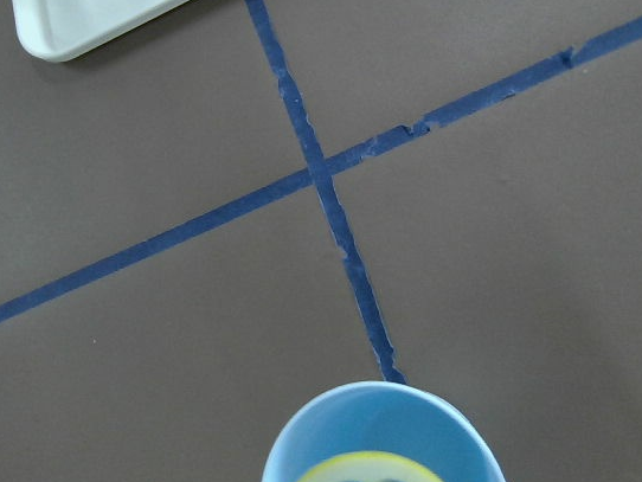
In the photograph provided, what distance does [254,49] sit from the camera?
0.30 m

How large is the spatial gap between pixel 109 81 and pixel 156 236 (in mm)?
105

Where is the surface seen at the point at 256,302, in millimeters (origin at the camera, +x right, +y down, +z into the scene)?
(-33, 31, 279)

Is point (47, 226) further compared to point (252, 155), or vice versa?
point (47, 226)

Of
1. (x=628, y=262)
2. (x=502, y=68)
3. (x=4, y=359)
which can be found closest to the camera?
(x=628, y=262)

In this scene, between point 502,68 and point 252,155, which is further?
point 252,155

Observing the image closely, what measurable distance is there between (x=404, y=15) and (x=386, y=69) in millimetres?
30

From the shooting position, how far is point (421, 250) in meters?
0.26

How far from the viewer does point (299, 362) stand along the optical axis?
267mm

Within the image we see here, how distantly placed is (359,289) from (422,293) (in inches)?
1.18

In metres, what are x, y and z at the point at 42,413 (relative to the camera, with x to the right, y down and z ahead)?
(-0.155, 0.096, 0.305)

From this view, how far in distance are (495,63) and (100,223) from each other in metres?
0.23

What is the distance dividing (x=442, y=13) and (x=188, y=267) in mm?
186

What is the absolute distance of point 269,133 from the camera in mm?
293

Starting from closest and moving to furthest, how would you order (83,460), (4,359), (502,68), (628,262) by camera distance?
(628,262), (502,68), (83,460), (4,359)

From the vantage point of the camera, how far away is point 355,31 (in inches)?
11.34

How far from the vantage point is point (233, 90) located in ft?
1.00

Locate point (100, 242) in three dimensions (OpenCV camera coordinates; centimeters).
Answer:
(-12.6, 0.1, 31.2)

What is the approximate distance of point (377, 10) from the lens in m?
0.29

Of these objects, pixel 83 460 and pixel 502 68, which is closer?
pixel 502 68

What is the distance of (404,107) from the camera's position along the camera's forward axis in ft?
0.90

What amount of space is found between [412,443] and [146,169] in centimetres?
20.3

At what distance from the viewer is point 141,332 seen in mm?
295
